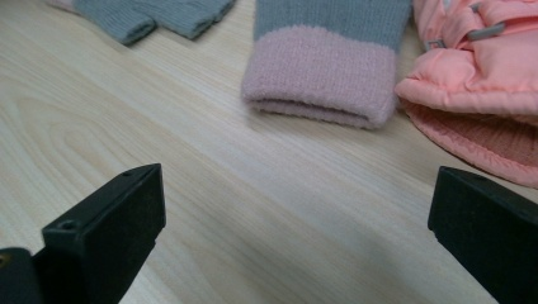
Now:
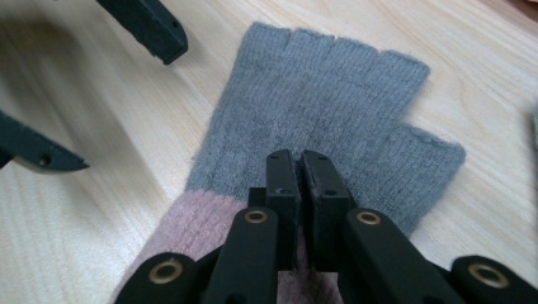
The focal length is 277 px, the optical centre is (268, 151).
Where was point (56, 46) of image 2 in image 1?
out of view
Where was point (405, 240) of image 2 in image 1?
on the gripper
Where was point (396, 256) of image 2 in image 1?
on the gripper
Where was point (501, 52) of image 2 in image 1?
out of view
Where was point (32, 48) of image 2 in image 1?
out of view
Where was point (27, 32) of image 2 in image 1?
out of view
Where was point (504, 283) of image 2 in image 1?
on the gripper
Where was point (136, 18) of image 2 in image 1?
moved
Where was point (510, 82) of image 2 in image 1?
out of view
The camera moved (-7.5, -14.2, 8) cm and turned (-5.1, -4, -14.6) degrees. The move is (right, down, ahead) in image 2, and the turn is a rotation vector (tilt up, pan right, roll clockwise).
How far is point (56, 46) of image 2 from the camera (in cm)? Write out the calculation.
Same point in image 1: out of view, so can't triangulate
Estimated depth ≈ 16.0 cm
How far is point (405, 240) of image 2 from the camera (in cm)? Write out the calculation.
Same point in image 1: it moves with the camera, so can't triangulate
Estimated depth ≈ 5.8 cm
